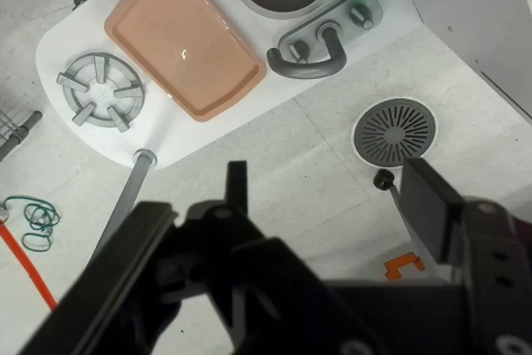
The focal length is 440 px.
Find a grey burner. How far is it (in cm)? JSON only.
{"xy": [102, 85], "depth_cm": 71.6}
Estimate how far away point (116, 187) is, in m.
1.418
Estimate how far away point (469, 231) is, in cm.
11.1
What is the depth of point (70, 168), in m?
1.380
